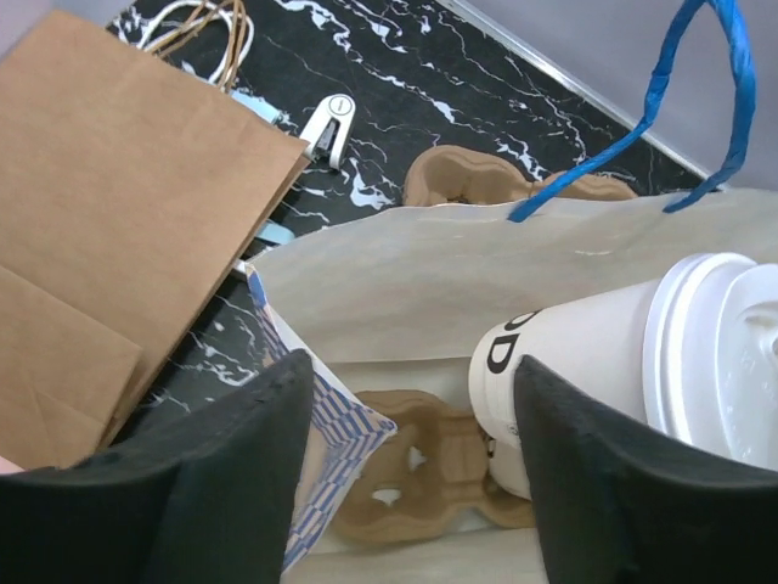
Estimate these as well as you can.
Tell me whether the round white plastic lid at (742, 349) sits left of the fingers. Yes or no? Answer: No.
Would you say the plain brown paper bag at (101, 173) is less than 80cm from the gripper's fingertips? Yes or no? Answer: Yes.
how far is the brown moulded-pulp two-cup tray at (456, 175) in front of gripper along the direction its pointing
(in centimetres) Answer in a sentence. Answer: The forward distance from the fingertips along the tool axis to the brown moulded-pulp two-cup tray at (456, 175) is 29.1cm.
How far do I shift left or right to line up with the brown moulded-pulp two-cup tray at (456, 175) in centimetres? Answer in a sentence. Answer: To be in line with the brown moulded-pulp two-cup tray at (456, 175), the fingertips should slide 3.4cm to the right.
